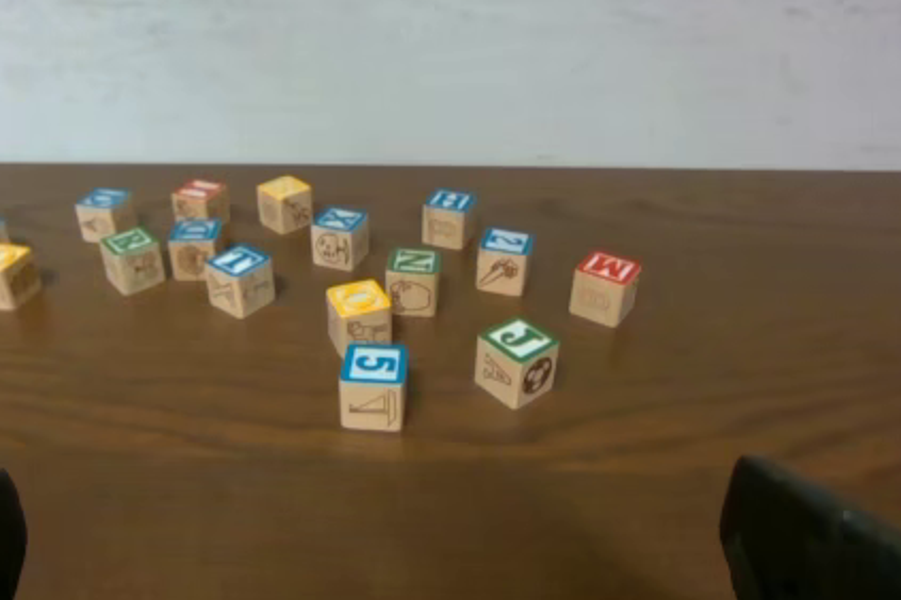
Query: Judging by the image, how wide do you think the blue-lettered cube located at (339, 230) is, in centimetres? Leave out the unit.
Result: 3.7
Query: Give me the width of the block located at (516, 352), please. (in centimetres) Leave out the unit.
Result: 3.9
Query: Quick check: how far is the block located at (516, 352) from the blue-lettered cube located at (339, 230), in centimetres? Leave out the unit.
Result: 15.9
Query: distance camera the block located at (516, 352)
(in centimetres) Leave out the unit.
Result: 34.1
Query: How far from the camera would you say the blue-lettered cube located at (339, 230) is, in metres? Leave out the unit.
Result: 0.454
